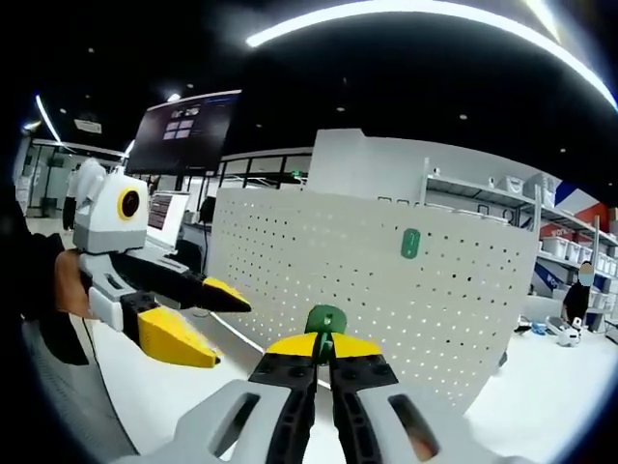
distant one of the mounted hook at (x=410, y=243), the green hook at (x=325, y=322): the mounted hook
depth to the white perforated mounting plate at (x=386, y=300): 0.30 metres
camera range gap the spot at pixel (x=453, y=385) over the spot at pixel (x=151, y=268): 0.08 metres
farther of the spot at pixel (x=422, y=202) and the spot at pixel (x=379, y=318): the spot at pixel (x=422, y=202)
distance camera to the spot at pixel (x=431, y=224): 0.27 metres
depth reading for the spot at pixel (x=180, y=382): 0.23 metres
true distance the mounted hook at (x=410, y=243) to the white perforated mounting plate at (x=386, y=300): 0.10 metres
estimated depth of the spot at pixel (x=420, y=157): 2.41 metres
